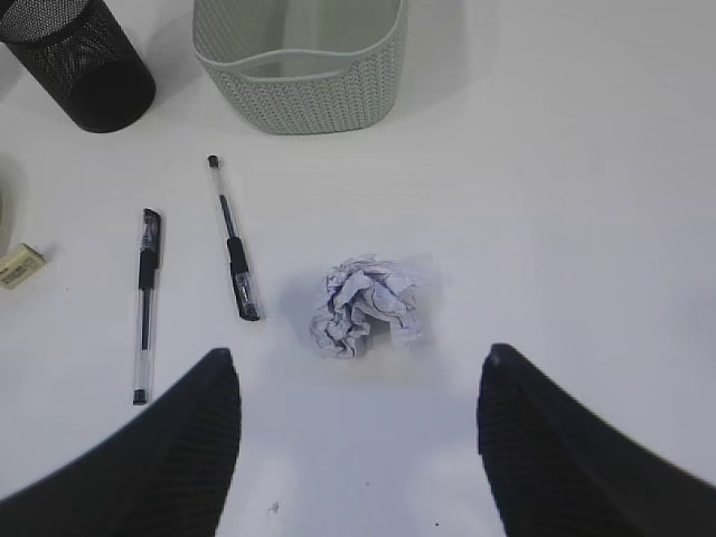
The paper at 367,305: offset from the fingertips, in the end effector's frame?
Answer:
11 millimetres to the right, 96 millimetres down, 187 millimetres forward
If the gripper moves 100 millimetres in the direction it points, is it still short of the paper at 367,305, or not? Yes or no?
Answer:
Yes
